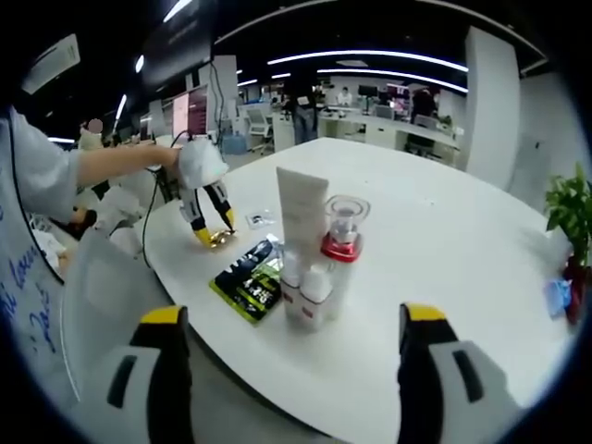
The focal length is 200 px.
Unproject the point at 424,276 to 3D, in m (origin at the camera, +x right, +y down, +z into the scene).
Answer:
(0.229, 0.097, 0.279)

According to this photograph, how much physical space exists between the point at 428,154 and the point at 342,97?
2.978m

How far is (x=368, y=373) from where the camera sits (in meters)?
0.168

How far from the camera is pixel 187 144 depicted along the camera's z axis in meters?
0.245

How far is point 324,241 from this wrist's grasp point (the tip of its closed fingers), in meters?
0.070

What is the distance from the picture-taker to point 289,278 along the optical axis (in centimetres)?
19.3

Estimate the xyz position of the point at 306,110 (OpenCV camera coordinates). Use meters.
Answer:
(0.160, -1.462, 2.276)

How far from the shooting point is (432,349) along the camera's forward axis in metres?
0.050

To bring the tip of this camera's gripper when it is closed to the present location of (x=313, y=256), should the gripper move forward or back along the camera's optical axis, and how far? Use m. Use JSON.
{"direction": "forward", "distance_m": 0.056}

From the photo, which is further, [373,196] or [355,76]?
[355,76]

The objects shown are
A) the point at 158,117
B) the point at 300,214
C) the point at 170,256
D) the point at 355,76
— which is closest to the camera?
the point at 300,214

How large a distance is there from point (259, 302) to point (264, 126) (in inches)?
133.78

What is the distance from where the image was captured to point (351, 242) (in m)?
0.173

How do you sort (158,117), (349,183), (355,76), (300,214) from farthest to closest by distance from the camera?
(355,76) → (158,117) → (349,183) → (300,214)

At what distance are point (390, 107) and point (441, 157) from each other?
1.496 m

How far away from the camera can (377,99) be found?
12.065 ft

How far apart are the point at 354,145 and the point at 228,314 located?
3.365 ft

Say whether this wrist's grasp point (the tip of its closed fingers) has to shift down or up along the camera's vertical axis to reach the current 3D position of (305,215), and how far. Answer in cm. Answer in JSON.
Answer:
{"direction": "up", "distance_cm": 6.1}

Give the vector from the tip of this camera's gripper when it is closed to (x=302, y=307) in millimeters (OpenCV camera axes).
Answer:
(-2, 41, 75)

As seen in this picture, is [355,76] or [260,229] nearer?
[260,229]

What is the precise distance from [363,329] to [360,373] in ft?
0.208

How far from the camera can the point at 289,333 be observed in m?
0.225

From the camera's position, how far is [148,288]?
0.282 metres

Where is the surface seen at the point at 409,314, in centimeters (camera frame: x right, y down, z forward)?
(6.0, 4.9, 8.0)

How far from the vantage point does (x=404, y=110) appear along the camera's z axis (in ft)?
10.948

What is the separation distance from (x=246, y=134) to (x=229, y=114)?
64.9 centimetres

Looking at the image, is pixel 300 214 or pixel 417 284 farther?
pixel 417 284
